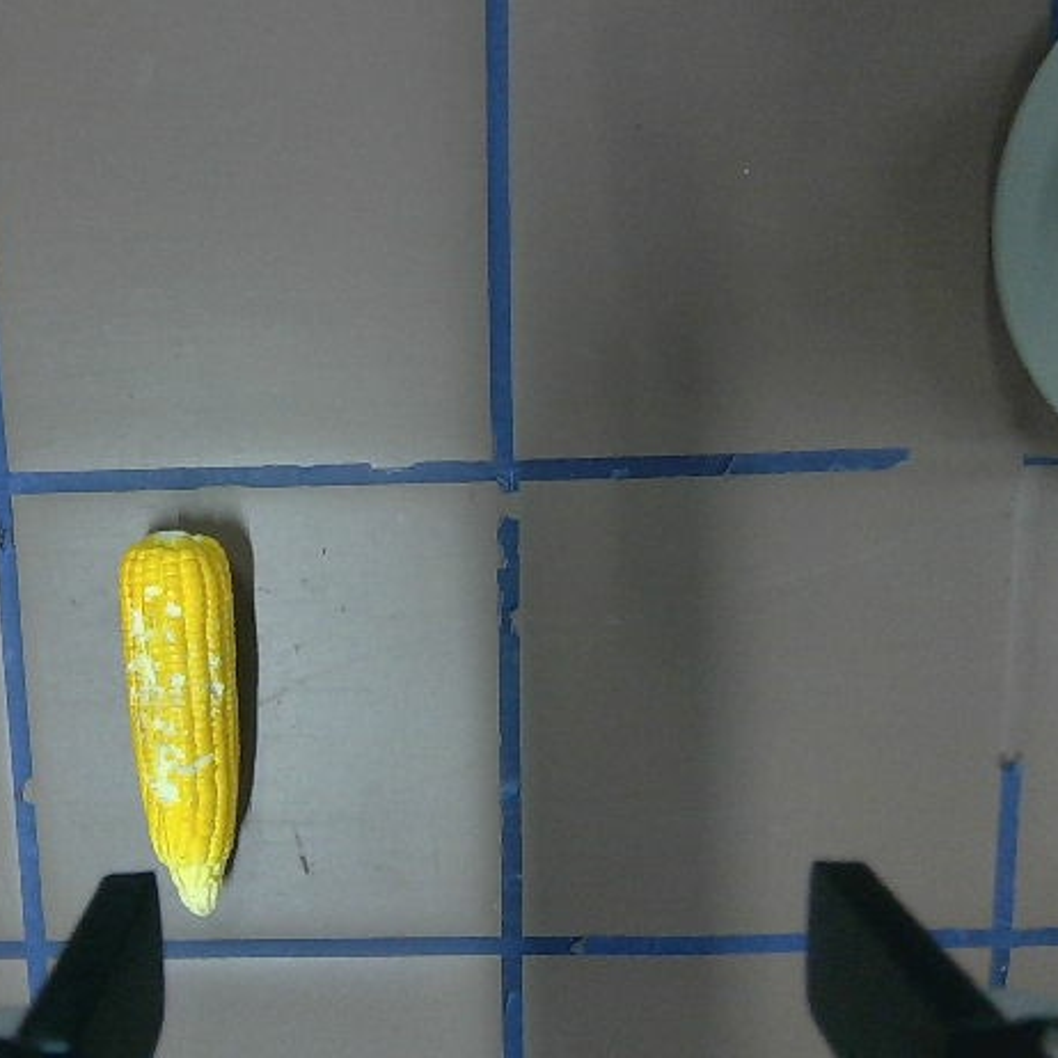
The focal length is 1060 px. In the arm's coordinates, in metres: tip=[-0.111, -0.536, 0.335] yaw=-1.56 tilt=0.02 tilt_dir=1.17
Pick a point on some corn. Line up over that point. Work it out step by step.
Corn: pixel (184, 724)
Spot straight below the gripper: (440, 560)
Gap right in the image ~ -0.114 m
Gap up in the image ~ -0.065 m
Image right, in the arm's axes = (cos(yaw), sin(yaw)) = (cos(-1.56), sin(-1.56)) = (0.011, -1.000)
Image up, in the arm's axes = (-sin(yaw), cos(yaw)) = (1.000, 0.011)
Move = gap right * image right + gap up * image up = -0.114 * (0.011, -1.000) + (-0.065) * (1.000, 0.011) = (-0.066, 0.113) m
Goal = tip + move = (-0.111, -0.536) + (-0.066, 0.113) = (-0.177, -0.423) m
Distance to move = sqrt((-0.066)**2 + 0.113**2) = 0.131 m
Lined up to begin with (within 0.02 m)? 0.131 >= 0.02, so no
